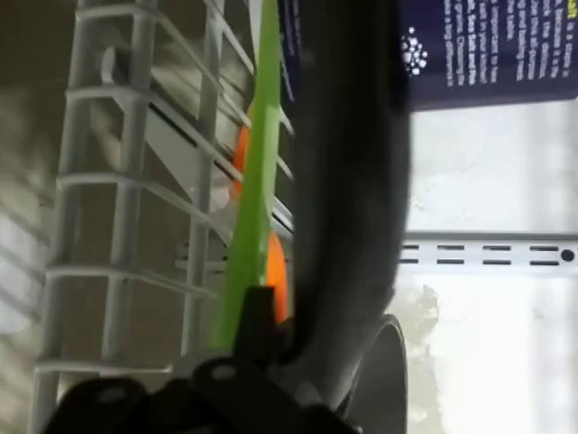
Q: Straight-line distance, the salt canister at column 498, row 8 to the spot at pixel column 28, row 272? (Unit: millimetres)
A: Approx. 469 millimetres
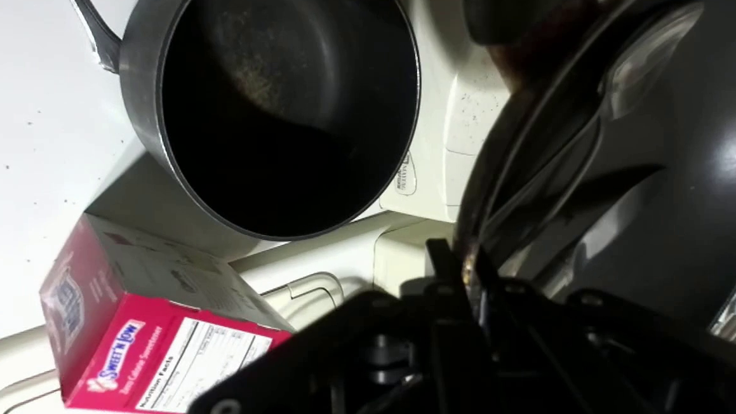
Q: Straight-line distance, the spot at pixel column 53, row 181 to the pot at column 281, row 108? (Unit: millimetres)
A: Approx. 175 millimetres
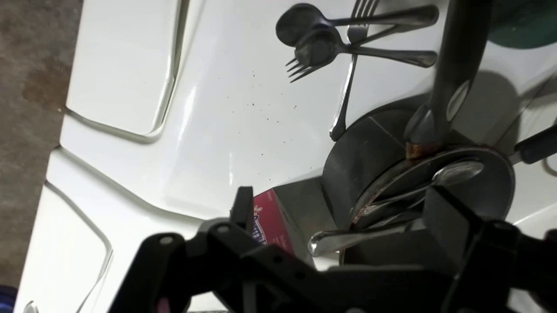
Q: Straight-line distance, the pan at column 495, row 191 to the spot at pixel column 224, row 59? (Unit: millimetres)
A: Approx. 318 millimetres
